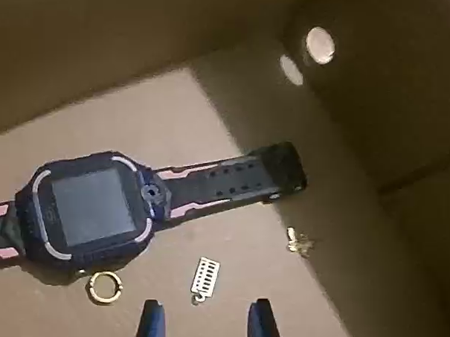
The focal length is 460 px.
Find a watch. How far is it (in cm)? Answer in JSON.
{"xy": [88, 215], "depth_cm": 16.6}
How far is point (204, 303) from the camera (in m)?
0.18
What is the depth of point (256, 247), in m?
0.20
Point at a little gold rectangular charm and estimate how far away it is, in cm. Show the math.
Location: (206, 281)
Edge pixels: (197, 305), (211, 259)
Apparent size = √((211 - 197)² + (305 - 259)²) = 48 px
True size ≈ 2.0 cm
Distance from the camera = focal length × true size / apparent size = 460 × 2.0 / 48 = 19.2 cm
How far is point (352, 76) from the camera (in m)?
0.21
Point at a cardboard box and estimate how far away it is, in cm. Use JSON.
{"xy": [437, 92], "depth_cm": 17.7}
